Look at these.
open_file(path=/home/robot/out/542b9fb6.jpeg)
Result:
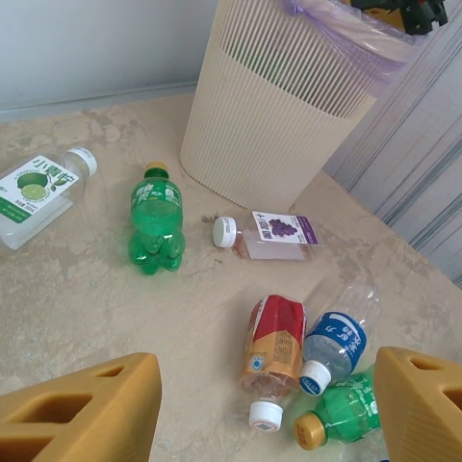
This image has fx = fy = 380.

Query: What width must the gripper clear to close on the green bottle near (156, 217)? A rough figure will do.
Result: Approximately 6 centimeters
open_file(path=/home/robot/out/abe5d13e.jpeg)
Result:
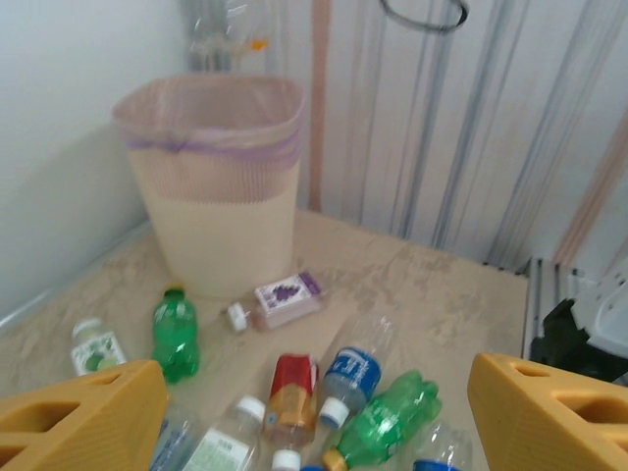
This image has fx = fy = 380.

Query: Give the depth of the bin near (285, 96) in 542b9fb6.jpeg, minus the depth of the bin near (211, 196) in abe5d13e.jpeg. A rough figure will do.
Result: -7 centimeters
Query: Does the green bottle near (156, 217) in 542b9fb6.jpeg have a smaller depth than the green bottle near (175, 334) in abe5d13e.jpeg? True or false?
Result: True
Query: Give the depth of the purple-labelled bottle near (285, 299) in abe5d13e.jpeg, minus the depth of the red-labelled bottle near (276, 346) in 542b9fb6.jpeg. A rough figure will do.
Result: 21 centimeters
